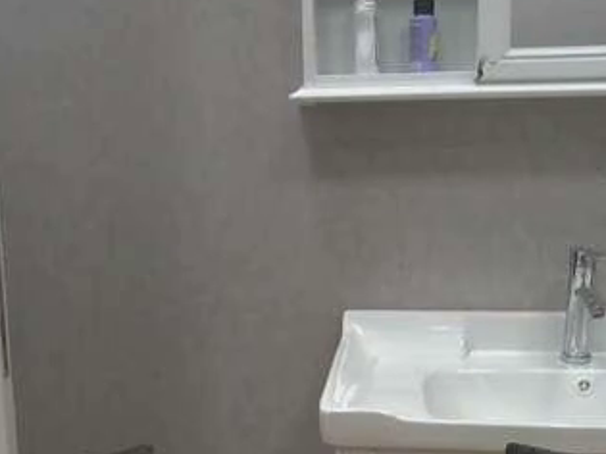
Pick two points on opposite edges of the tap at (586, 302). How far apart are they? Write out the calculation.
True size ≈ 19.8 cm
Endpoints: (581, 365), (591, 248)
Size in pixels = √((591 - 581)² + (365 - 248)²) = 117 px
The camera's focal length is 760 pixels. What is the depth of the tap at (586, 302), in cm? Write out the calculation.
Depth = focal length × true size / size in pixels = 760 × 19.8 / 117 = 128.6 cm
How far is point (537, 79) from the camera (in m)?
1.169
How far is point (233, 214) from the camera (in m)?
1.379
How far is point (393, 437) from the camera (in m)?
0.924
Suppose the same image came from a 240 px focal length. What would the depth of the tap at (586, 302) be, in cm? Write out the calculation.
Depth = focal length × true size / size in pixels = 240 × 19.8 / 117 = 40.6 cm
